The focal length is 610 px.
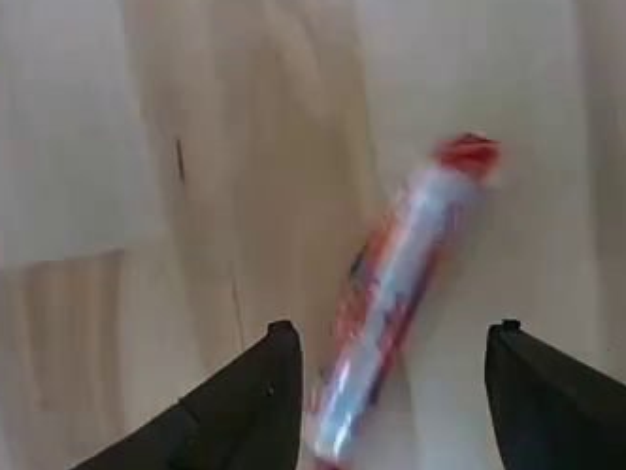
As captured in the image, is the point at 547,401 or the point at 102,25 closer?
the point at 547,401

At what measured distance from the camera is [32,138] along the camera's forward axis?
12.1 centimetres

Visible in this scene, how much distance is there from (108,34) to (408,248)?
2.81 inches

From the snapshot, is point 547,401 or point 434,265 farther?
point 434,265

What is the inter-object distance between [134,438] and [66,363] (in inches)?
2.77

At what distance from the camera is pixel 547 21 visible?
0.121m

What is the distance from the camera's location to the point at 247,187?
12.4 centimetres

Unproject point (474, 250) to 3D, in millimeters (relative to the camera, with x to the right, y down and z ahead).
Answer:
(34, 3, 128)

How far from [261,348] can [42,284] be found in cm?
5.7

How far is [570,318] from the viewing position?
0.432 ft

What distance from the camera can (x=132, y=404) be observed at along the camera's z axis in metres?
0.132

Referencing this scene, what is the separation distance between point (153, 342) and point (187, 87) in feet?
0.173

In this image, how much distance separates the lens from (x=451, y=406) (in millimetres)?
135

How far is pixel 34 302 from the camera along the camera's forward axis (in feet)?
0.416

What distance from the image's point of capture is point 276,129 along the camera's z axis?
0.122 metres

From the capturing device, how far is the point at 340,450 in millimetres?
129

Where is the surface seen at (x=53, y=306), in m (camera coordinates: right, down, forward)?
(-0.053, 0.015, 0.127)

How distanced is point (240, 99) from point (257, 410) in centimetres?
6.8

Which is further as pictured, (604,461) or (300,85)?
(300,85)

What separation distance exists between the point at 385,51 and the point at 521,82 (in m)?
0.028

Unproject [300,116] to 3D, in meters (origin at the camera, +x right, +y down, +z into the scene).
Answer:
(-0.002, -0.024, 0.122)
